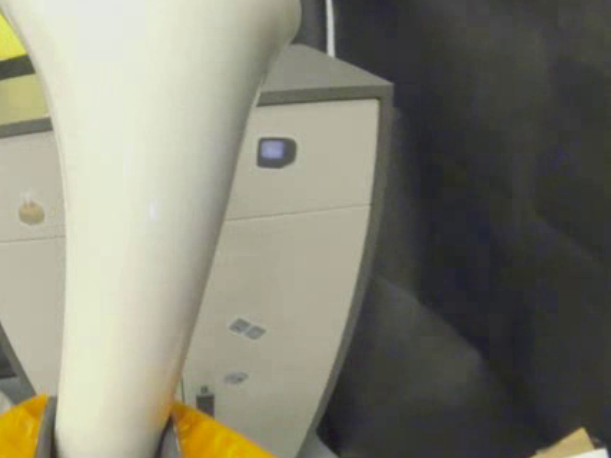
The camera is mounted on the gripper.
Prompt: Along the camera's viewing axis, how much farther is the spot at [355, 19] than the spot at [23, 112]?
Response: around 48.4 cm

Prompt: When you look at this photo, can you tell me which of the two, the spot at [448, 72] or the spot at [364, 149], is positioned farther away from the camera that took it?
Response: the spot at [448, 72]

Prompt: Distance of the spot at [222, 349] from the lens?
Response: around 61.8 cm

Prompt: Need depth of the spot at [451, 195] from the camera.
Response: around 78.3 cm

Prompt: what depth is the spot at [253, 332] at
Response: around 61.7 cm

